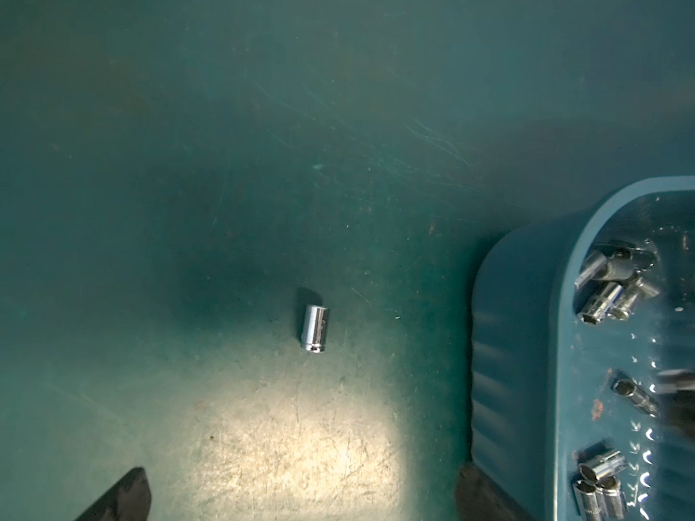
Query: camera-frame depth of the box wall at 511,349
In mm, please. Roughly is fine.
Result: 154 millimetres
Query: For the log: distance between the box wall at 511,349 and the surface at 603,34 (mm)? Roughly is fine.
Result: 189 millimetres
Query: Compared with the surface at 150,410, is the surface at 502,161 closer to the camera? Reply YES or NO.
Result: NO
